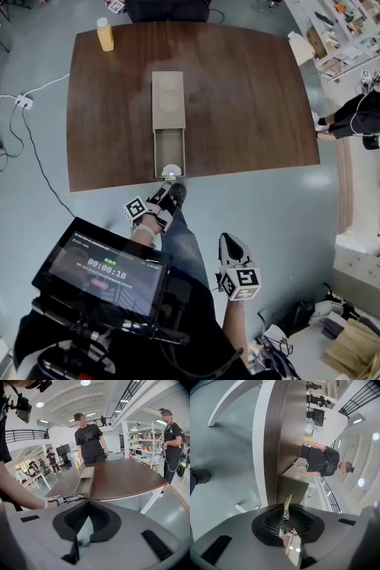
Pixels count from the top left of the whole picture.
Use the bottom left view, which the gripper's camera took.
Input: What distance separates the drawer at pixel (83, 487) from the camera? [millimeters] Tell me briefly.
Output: The camera sees the drawer at pixel (83, 487) at a depth of 471 mm.
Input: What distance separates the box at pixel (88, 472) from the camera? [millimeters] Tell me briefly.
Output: The camera sees the box at pixel (88, 472) at a depth of 569 mm.
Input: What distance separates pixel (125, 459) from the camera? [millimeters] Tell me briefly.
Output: The camera sees pixel (125, 459) at a depth of 934 mm.
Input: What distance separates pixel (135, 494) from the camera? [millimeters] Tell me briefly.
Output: The camera sees pixel (135, 494) at a depth of 333 mm.
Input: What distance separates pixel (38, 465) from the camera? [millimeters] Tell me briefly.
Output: The camera sees pixel (38, 465) at a depth of 4809 mm.
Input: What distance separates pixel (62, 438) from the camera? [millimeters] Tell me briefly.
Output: The camera sees pixel (62, 438) at a depth of 3389 mm.
